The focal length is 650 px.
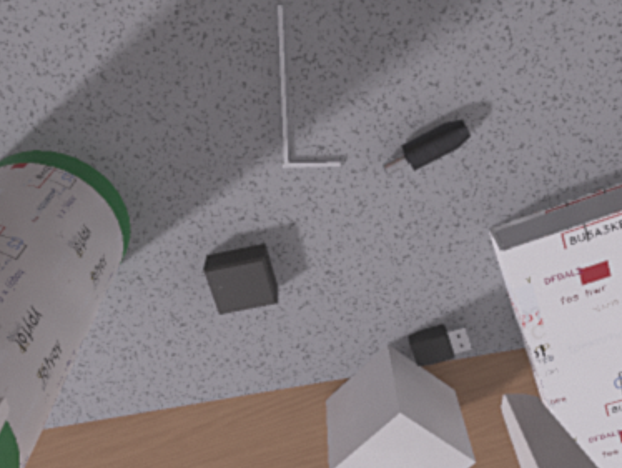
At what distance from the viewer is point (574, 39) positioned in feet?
0.857

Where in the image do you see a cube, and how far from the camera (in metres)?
(396,432), 0.296 metres

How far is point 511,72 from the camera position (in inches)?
10.53

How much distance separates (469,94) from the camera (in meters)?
0.272

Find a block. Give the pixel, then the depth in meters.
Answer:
[241,278], 0.296 meters

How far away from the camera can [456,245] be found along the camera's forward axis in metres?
0.306

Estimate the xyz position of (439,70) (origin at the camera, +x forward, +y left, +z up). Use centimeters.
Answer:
(26.7, -5.3, 6.7)

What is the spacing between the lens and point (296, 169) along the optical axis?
0.941 feet

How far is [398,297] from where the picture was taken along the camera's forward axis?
32.0 cm

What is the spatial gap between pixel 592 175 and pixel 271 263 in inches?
5.92

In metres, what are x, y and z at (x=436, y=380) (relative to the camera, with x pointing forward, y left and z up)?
(0.342, -0.066, -0.076)

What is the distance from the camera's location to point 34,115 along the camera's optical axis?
0.900 ft

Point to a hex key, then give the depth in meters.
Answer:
[285, 100], 0.269 meters

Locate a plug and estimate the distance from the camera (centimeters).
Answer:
[429,147], 27.0 centimeters

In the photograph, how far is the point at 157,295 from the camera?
0.318 metres
